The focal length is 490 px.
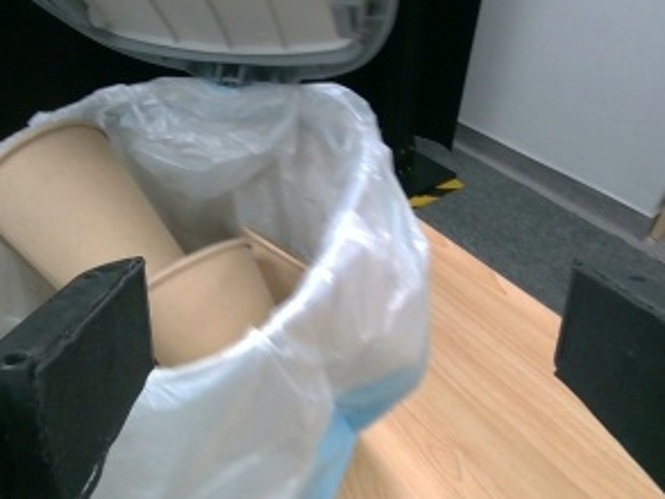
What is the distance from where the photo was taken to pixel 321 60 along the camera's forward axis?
25.5 cm

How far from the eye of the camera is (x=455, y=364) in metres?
0.431

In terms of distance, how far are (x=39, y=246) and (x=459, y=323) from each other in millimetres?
363

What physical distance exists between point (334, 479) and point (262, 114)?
191 mm

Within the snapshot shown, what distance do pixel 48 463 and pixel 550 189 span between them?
68.84 inches

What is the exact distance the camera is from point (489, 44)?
160.3cm

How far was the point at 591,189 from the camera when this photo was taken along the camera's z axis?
1.523m

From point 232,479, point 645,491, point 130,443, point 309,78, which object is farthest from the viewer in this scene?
point 645,491

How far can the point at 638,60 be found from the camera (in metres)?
1.280

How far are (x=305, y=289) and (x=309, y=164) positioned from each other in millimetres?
138

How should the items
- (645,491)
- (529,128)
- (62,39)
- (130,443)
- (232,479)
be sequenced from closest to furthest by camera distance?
1. (130,443)
2. (232,479)
3. (645,491)
4. (62,39)
5. (529,128)

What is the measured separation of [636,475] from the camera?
1.173 feet

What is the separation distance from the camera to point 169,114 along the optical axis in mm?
286

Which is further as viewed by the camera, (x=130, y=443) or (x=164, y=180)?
(x=164, y=180)

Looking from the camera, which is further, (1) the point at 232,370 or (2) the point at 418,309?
(2) the point at 418,309

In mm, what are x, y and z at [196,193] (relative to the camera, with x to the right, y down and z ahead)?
(-82, -34, 294)

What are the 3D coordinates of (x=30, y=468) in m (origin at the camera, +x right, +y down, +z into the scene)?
(-0.038, 0.028, 0.060)

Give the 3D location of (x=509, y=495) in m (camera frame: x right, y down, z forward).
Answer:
(0.123, 0.172, 0.347)

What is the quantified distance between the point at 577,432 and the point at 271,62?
346 mm

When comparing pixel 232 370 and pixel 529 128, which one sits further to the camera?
pixel 529 128

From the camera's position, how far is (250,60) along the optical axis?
26.8 cm

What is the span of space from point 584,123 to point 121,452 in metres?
1.607

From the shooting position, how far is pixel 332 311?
0.572ft
